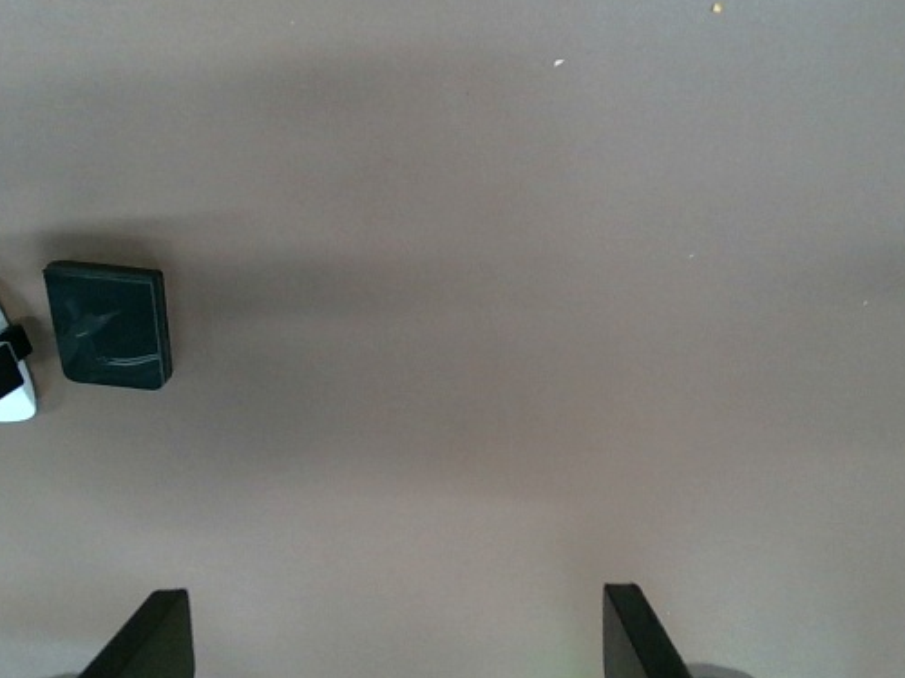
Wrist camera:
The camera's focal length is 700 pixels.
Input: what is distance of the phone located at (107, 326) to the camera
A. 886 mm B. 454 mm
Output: B.
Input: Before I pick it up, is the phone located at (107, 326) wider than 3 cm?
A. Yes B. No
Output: A.
